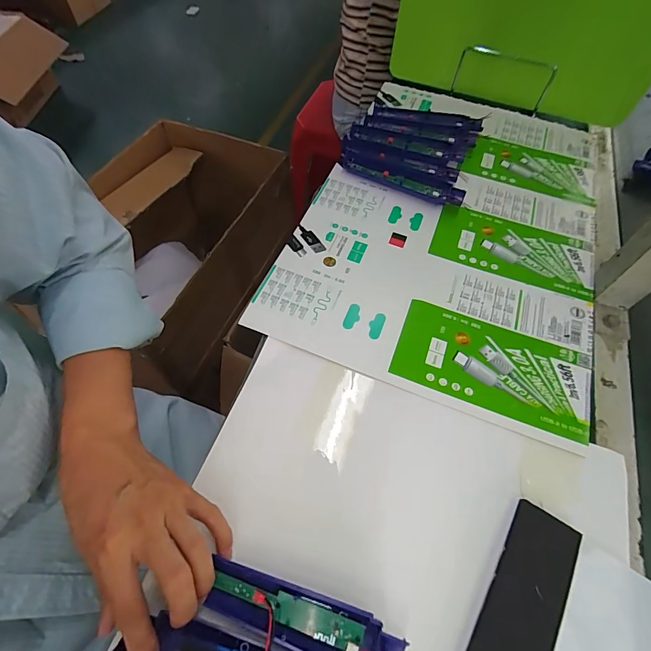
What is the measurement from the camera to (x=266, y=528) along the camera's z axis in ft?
1.096

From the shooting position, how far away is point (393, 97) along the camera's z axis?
0.666 metres

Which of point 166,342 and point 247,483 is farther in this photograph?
point 166,342

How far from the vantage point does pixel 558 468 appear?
35.8 cm

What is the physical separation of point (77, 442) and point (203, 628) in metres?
0.166

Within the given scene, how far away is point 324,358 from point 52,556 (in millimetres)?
287

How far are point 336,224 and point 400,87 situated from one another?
1.213ft

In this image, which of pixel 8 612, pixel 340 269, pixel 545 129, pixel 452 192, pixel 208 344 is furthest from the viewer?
pixel 208 344

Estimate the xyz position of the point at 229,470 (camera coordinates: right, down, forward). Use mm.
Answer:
(-89, 134, 350)

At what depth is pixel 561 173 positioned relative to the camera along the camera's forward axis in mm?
592

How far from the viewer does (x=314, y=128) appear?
106.1 cm

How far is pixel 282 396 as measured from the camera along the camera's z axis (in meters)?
0.379

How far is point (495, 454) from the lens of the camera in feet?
1.180

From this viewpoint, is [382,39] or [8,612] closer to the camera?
[8,612]

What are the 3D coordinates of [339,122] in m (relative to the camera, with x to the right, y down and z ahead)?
(0.037, -0.540, 1.010)

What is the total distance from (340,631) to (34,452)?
0.870 ft

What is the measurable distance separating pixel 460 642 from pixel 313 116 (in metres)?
1.149

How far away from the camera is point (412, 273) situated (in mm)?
463

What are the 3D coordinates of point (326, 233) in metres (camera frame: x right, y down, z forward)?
(0.002, -0.118, 0.487)

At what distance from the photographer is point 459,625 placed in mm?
294

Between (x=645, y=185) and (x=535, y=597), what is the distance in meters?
0.635

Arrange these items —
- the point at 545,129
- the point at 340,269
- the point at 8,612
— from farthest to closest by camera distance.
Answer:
the point at 545,129
the point at 340,269
the point at 8,612

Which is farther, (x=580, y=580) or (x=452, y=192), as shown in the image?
(x=452, y=192)
